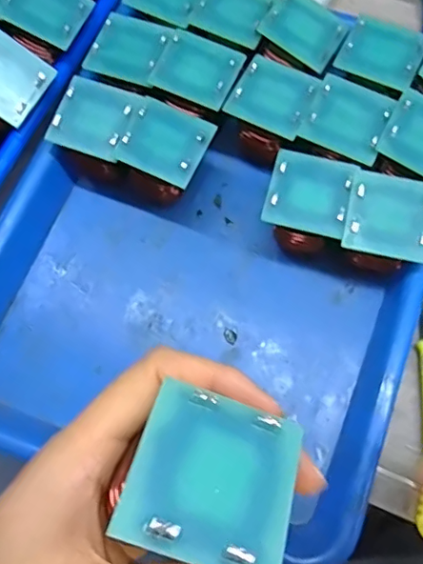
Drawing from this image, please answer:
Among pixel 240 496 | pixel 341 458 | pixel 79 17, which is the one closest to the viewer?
pixel 240 496

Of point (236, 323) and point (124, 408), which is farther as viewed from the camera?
point (236, 323)

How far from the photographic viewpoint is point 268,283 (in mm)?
334

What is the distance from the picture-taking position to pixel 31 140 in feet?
1.151

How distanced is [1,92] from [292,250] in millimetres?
204

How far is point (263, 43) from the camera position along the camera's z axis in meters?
0.345

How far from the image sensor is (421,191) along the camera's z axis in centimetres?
29.4

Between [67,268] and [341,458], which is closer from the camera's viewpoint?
[341,458]

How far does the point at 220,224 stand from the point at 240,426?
8.28 inches

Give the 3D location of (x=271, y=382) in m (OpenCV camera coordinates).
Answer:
(0.035, 0.059, 0.310)

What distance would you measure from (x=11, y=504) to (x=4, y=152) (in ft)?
0.826

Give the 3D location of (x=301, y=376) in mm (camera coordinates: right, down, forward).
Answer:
(52, 55, 310)

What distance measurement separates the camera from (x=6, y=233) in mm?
329

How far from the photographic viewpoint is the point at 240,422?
15.6 cm

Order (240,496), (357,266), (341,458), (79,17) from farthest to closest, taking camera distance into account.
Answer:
1. (79,17)
2. (357,266)
3. (341,458)
4. (240,496)

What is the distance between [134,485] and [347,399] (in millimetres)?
192

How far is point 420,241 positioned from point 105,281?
18.7 centimetres

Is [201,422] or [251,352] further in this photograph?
[251,352]

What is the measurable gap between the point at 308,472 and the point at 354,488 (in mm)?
112

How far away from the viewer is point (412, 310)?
11.40 inches

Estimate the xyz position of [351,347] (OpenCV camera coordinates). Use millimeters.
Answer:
(82, 39, 313)

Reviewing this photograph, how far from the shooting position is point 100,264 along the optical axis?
34.5 cm

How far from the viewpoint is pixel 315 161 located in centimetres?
30.6
